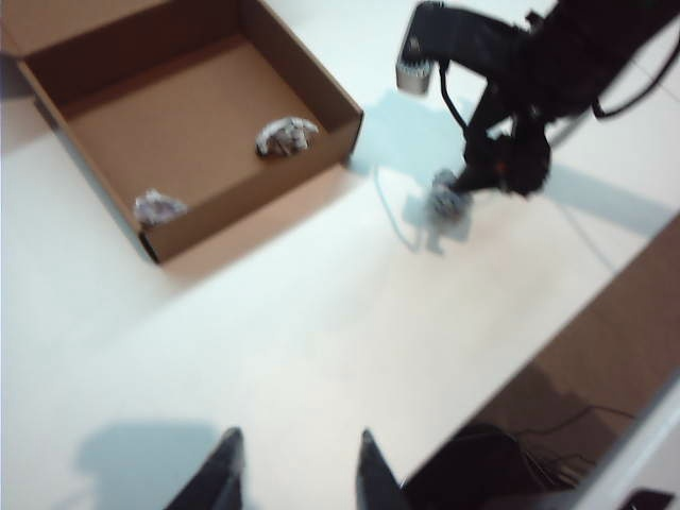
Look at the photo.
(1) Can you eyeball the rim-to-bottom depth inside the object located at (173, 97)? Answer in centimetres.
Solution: 6
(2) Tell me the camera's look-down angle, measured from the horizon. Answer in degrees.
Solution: 66
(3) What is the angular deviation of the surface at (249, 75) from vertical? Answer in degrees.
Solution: 89
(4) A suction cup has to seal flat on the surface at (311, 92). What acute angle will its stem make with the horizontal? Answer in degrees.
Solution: 1
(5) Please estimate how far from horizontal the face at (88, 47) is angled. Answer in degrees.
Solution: 86
